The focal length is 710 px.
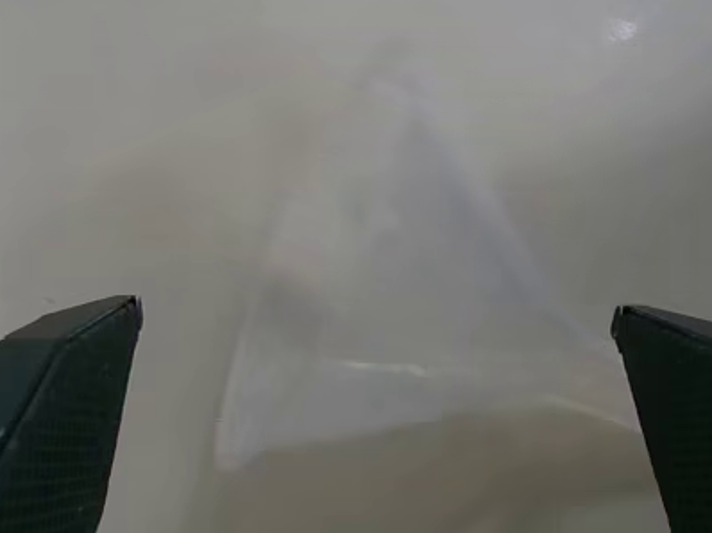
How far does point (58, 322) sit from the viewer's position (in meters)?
0.08

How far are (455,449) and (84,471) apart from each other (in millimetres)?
60

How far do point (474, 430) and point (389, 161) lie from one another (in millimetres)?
58

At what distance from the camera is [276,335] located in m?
0.12

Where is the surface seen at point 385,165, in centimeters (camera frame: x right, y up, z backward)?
(0.6, 2.1, -14.4)

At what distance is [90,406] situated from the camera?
0.254ft

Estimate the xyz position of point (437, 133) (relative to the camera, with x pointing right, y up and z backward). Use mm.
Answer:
(17, 28, -149)

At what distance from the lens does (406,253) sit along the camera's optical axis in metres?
0.13

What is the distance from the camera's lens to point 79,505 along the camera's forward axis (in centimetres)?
7.3

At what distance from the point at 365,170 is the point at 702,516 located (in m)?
0.09

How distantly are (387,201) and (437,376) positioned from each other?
0.04 metres

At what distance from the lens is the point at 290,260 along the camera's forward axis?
0.437ft

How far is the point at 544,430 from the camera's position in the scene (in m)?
0.12

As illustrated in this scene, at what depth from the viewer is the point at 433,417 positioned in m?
0.12

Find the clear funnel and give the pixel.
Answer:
[406, 296]
